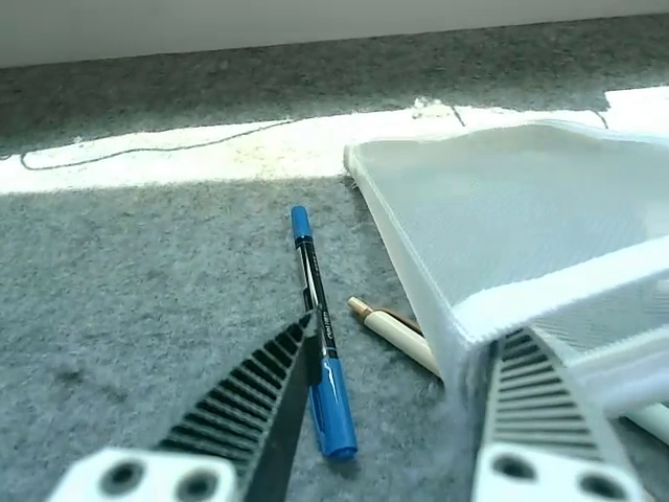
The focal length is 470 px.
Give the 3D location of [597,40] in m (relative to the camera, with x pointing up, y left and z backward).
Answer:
(0.180, -0.225, -0.404)

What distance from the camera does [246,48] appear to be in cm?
42.4

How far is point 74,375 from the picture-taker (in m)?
0.220

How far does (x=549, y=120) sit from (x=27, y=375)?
338mm

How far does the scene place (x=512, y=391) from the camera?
92 millimetres

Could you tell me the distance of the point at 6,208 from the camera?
29.9 centimetres

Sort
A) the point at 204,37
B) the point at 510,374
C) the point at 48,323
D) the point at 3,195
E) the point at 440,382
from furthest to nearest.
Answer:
1. the point at 204,37
2. the point at 3,195
3. the point at 48,323
4. the point at 440,382
5. the point at 510,374

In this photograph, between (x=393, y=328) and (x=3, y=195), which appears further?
(x=3, y=195)

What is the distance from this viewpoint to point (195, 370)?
219mm

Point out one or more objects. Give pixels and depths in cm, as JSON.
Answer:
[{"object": "blue pen", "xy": [333, 404], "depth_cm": 19.5}]

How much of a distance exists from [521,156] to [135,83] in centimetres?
30.8

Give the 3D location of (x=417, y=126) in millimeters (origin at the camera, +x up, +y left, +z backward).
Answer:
(89, -59, -335)

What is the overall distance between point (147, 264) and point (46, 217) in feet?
0.277

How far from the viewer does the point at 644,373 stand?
11.4 centimetres

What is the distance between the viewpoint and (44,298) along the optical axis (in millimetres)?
251

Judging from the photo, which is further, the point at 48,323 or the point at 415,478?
the point at 48,323

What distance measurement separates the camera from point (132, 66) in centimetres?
41.2

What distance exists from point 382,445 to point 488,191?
0.489 feet
